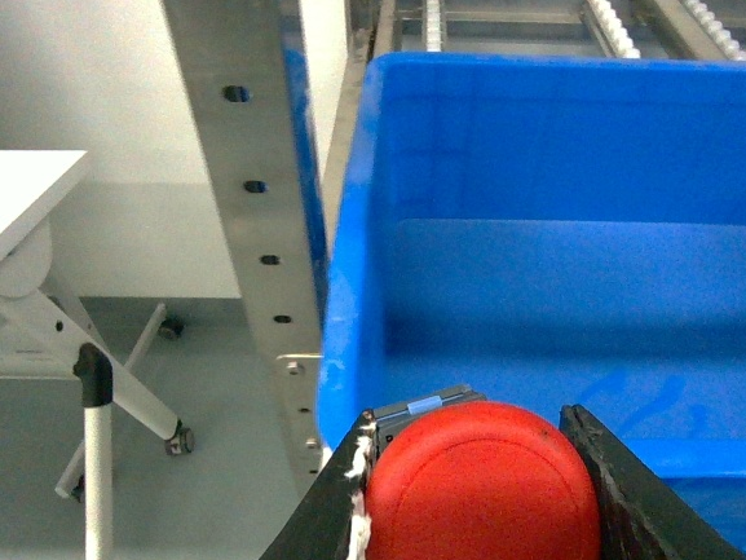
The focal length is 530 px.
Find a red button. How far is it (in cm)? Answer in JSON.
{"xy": [480, 517], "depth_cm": 7.5}
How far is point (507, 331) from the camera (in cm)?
43.7
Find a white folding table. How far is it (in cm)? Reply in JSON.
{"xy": [34, 195], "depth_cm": 67.0}
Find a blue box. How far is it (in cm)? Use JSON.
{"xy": [581, 286], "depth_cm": 46.6}
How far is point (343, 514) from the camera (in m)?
0.070
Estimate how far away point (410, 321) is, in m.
0.437
